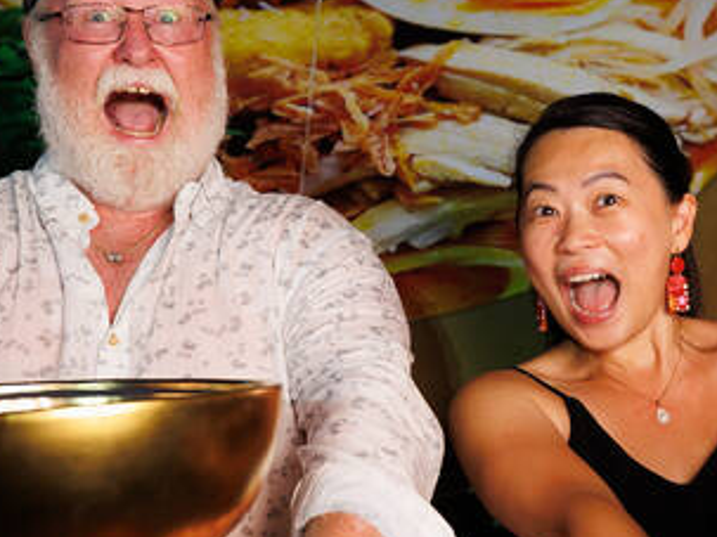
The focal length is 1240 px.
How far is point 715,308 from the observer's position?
212cm

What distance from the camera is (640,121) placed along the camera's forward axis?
1541mm

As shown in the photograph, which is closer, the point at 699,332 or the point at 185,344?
the point at 185,344

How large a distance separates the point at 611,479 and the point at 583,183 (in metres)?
0.36

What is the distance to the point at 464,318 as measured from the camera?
2.18m

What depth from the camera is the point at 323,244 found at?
139 centimetres

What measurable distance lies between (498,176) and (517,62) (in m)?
0.24

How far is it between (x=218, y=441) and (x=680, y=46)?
192cm

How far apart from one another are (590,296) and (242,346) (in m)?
0.46

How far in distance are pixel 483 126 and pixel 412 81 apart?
0.58 feet

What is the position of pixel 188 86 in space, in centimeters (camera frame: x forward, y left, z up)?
(147, 20, 21)

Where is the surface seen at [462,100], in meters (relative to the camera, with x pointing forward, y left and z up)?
(2.44, -0.20, 0.33)

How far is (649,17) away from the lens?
244 centimetres

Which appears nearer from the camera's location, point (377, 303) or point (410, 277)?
point (377, 303)

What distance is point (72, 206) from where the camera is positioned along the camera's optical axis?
1486mm

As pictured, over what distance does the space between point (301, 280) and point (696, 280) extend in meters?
0.73

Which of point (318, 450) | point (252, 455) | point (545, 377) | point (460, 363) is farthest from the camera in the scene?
point (460, 363)

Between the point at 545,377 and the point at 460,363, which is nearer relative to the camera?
the point at 545,377

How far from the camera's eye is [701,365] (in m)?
1.59

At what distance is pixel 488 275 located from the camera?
7.38 ft

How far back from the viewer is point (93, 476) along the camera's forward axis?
644 mm

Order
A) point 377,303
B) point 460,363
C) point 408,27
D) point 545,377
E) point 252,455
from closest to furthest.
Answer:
point 252,455, point 377,303, point 545,377, point 460,363, point 408,27

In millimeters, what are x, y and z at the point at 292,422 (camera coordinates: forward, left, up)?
(1320, 71, -164)
